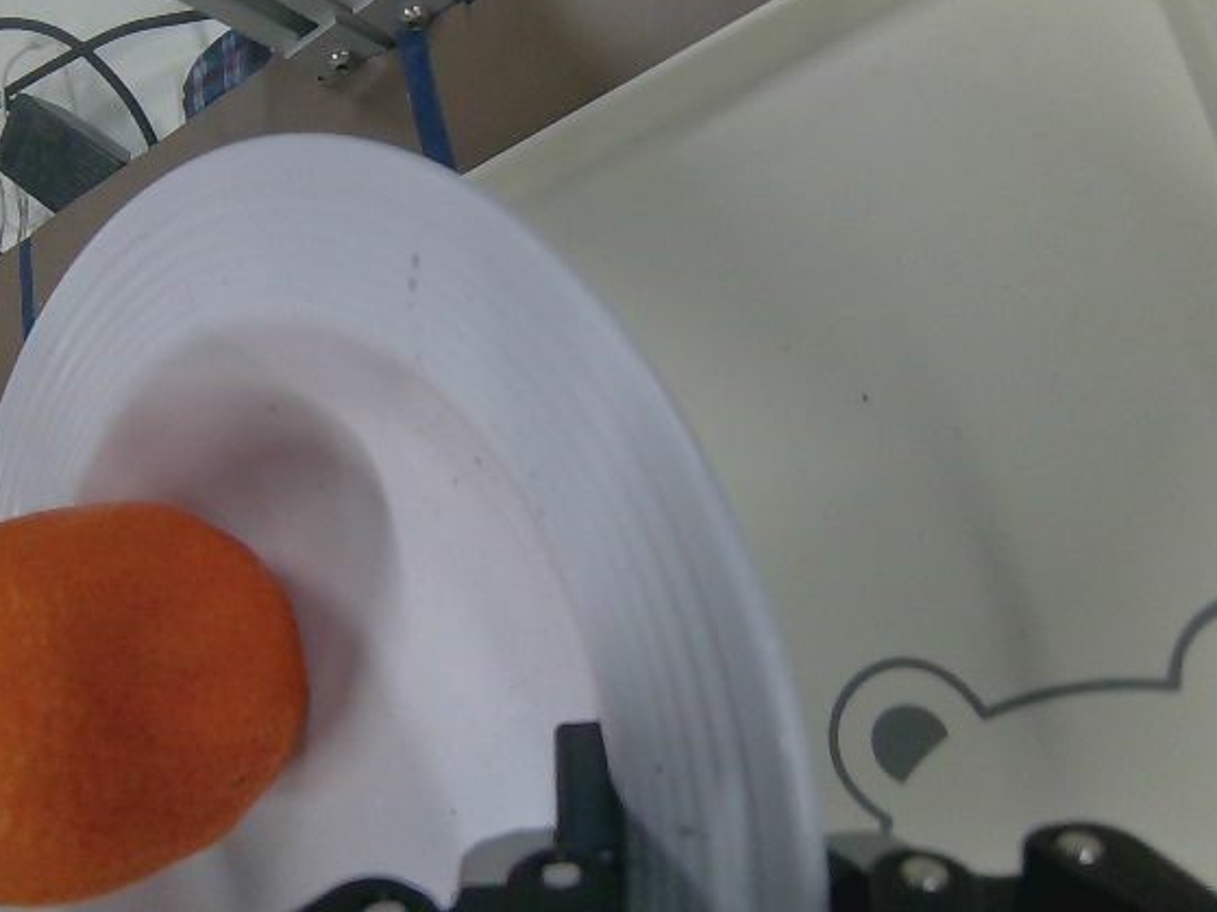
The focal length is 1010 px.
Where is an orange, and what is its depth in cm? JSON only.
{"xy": [77, 695], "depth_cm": 16.2}
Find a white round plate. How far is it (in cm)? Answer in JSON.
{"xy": [501, 405], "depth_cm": 14.0}
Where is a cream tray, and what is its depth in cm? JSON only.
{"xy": [980, 292], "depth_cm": 21.9}
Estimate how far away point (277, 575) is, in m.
0.20
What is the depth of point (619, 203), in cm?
27.4
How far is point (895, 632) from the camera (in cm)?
22.0
